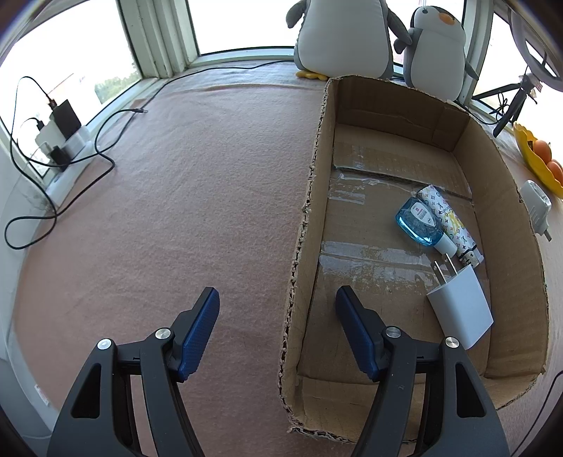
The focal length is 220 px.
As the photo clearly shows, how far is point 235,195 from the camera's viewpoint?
17.3cm

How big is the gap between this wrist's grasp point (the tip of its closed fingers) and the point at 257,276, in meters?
0.017

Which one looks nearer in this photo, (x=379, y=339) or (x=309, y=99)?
(x=379, y=339)

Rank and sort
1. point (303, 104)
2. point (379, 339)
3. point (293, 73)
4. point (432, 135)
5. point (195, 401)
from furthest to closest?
point (293, 73), point (303, 104), point (432, 135), point (195, 401), point (379, 339)

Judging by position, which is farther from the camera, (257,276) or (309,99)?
(309,99)

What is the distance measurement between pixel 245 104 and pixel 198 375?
11.97 inches

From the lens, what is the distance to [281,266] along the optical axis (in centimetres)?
14.2

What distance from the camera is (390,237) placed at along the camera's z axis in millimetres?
142

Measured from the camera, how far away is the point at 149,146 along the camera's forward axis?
0.229 meters

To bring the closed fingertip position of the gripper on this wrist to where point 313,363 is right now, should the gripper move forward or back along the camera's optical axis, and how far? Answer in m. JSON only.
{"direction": "back", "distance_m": 0.024}

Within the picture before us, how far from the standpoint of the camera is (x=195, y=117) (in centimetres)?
25.0

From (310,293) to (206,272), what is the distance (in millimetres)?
72

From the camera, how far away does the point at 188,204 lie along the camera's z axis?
174 millimetres

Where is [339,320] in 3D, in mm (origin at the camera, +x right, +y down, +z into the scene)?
(34, 48, 110)

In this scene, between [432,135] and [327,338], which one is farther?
[432,135]

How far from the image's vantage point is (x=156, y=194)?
18.3cm

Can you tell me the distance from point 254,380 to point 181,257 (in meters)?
0.100

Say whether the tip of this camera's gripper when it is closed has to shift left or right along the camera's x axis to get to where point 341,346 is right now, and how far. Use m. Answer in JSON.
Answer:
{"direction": "right", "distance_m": 0.037}

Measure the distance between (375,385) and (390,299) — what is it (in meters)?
0.055

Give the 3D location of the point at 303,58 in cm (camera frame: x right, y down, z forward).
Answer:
(4.5, -30.1, 28.0)

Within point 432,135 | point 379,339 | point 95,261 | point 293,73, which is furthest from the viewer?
point 293,73

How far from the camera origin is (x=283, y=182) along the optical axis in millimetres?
177

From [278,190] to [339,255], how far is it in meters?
0.073

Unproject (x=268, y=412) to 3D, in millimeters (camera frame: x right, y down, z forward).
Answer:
(-5, 105, 95)

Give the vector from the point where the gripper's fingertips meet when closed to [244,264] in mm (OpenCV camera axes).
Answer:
(-22, -14, 13)

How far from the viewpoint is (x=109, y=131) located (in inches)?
11.11
